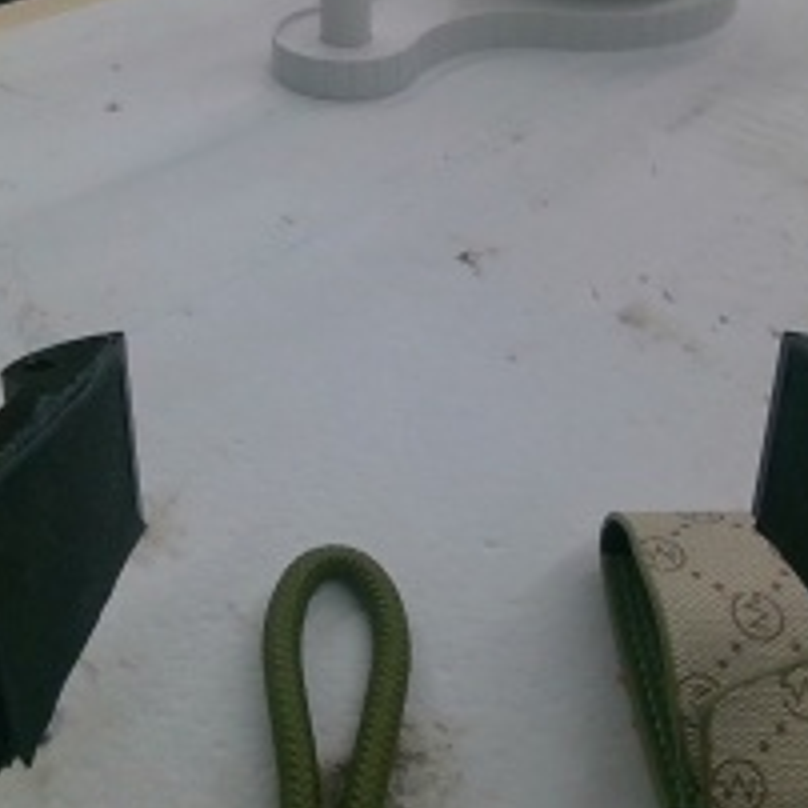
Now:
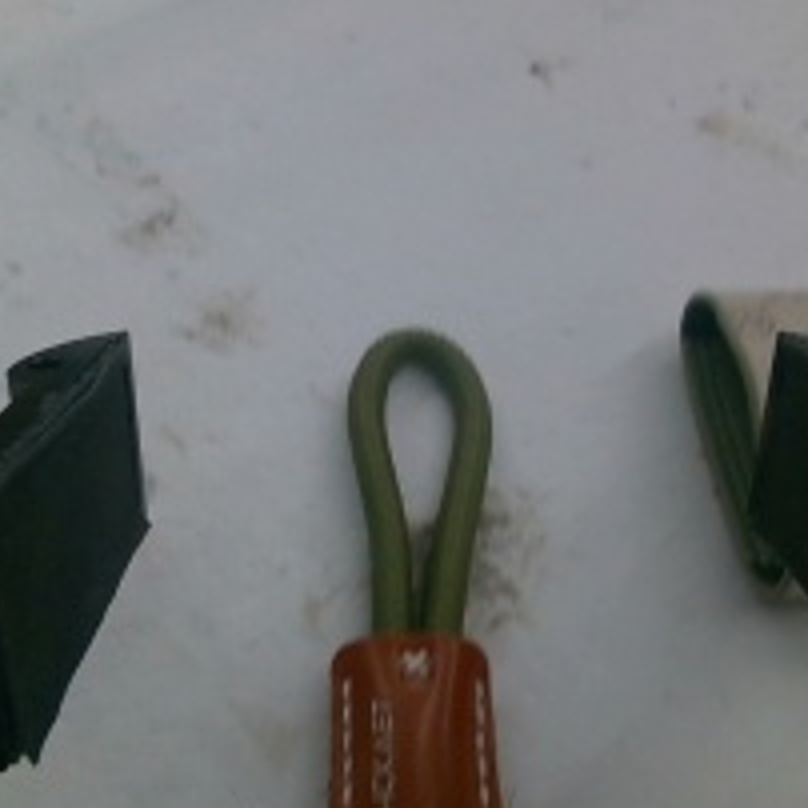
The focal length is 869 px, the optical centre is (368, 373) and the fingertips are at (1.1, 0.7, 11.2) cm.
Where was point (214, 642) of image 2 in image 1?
out of view
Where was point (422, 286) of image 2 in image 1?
[346, 492]
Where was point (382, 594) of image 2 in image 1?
out of view
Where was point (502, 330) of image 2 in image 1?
[424, 540]
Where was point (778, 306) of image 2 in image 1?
[689, 531]
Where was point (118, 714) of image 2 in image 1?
out of view
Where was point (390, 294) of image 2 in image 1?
[313, 500]
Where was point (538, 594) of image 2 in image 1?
out of view
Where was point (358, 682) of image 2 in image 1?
out of view
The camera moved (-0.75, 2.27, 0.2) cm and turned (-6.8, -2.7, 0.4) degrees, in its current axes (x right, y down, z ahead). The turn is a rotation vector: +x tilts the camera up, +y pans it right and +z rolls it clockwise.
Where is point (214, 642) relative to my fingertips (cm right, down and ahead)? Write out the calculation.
In image 1: out of view, so can't triangulate
Estimated depth ≈ 14.2 cm
Right of the camera = (x - centre x) × depth / focal length = (214 - 368) × 14.2 / 869 = -2.5 cm
Down from the camera = (y - centre y) × depth / focal length = (642 - 373) × 14.2 / 869 = 4.4 cm
Offset = (right, down, depth) - fingertips = (-2.5, 4.4, 14.2) - (1.1, 0.7, 11.2) = (-3.6, 3.7, 3.0) cm
Would closing now pinch that exact spot? no
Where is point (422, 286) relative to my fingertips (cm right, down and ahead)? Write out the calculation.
In image 1: (346, 492)
Lens distortion: small
Without the rotation = (346, 492) rotated by (6.8, 2.7, -0.4) degrees = (387, 388)
Disparity in y = 388 - 286 = 102 px
Pixels from centre = 388 - 373 = 15 px
Depth = (focal length × move down - pixels from centre × move ahead) / disparity = (869 × 2.27 - 15 × 0.2) / 102 = (1972.63 - 3) / 102 = 1969.63 / 102 = 19.3 cm
Right of the camera = (x - centre x) × depth / focal length = (422 - 368) × 19.3 / 869 = 1.2 cm
Down from the camera = (y - centre y) × depth / focal length = (286 - 373) × 19.3 / 869 = -1.9 cm
Offset = (right, down, depth) - fingertips = (1.2, -1.9, 19.3) - (1.1, 0.7, 11.2) = (0.1, -2.6, 8.1) cm
Would closing now pinch that exact spot? no
